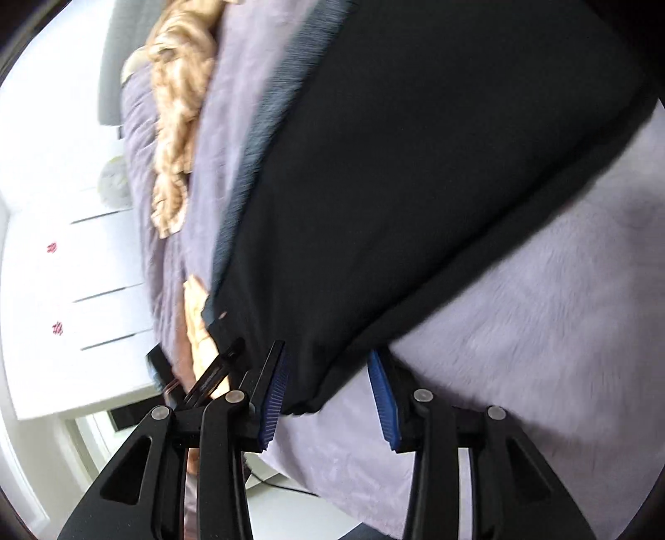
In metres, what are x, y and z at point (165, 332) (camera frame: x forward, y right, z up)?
(0.684, -0.511, -0.162)

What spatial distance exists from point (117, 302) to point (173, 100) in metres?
1.787

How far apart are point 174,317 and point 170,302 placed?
52 millimetres

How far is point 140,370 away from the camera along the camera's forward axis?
1.399m

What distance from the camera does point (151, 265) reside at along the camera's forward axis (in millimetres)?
718

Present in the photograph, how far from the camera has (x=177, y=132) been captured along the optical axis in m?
0.380

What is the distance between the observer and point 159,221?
669 millimetres

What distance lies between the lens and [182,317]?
0.688 m

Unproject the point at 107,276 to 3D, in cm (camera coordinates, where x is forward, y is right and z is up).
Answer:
(145.3, -171.4, 4.6)

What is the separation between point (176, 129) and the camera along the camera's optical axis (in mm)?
372

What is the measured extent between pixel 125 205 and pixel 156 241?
160.7 centimetres

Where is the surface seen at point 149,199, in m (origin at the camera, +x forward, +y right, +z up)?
(0.670, -0.594, 0.276)

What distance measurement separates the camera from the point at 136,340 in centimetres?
145.6

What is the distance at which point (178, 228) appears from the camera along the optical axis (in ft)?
2.034

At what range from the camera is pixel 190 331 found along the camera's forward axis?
0.650m
